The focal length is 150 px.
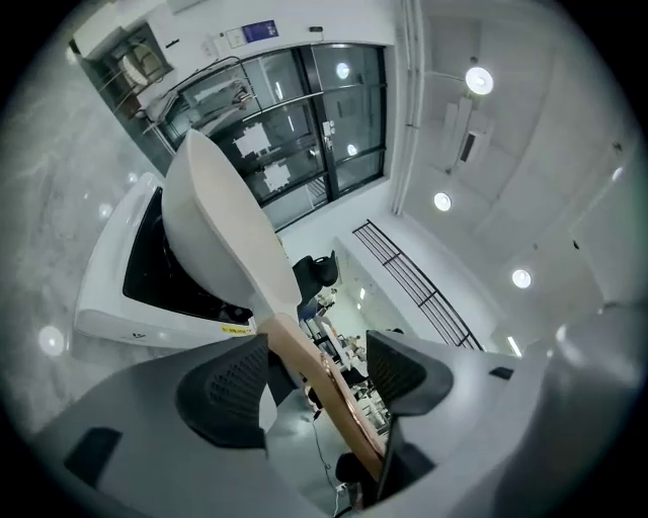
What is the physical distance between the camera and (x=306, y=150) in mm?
2631

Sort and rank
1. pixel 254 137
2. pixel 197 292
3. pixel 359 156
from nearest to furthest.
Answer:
pixel 197 292 → pixel 254 137 → pixel 359 156

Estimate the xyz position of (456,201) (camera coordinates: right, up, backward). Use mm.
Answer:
(3766, 1641, -3296)

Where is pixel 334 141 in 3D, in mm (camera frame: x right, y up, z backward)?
(292, 2583, -2804)

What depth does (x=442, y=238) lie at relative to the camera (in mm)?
4150

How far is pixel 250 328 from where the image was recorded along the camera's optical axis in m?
0.274

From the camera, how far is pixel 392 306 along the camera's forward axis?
3675mm

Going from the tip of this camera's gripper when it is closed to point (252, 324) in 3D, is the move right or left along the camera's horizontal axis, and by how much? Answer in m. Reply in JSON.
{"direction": "left", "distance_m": 0.149}

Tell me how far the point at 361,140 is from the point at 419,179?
7.520ft

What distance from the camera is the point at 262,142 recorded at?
2143 mm

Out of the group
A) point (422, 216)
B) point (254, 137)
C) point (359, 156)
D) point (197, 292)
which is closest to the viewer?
point (197, 292)

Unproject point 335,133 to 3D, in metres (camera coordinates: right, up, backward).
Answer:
(0.305, 2.684, -2.659)

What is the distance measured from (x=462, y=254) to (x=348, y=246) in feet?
11.815

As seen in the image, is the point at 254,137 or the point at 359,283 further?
the point at 359,283

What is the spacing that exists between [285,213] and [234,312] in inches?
143.02

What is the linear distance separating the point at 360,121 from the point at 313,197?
2.137 meters

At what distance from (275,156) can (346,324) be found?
5.703 meters

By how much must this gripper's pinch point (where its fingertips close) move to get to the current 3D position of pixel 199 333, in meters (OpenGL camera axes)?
(-0.170, -0.045, -0.052)

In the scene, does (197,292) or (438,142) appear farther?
(438,142)

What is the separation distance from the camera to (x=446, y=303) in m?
3.321

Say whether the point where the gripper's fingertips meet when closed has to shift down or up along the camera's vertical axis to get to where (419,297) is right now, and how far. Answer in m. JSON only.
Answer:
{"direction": "down", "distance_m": 0.931}

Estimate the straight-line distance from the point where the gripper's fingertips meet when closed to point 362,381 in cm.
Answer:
223.2

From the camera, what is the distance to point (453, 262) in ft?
12.611

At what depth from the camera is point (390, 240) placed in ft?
14.552

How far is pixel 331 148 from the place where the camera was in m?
2.764

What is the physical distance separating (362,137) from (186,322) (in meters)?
4.338

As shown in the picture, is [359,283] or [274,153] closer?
[274,153]
